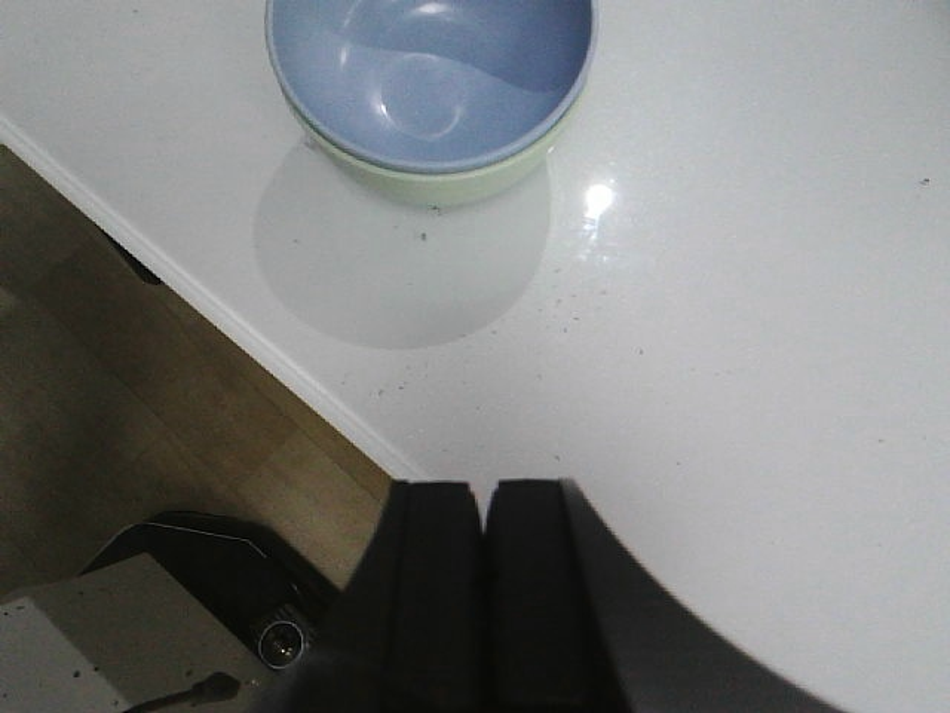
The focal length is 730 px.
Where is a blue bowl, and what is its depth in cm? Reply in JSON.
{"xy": [413, 85], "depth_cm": 35.4}
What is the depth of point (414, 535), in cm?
9.8
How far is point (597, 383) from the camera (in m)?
0.319
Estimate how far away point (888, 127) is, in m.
0.367
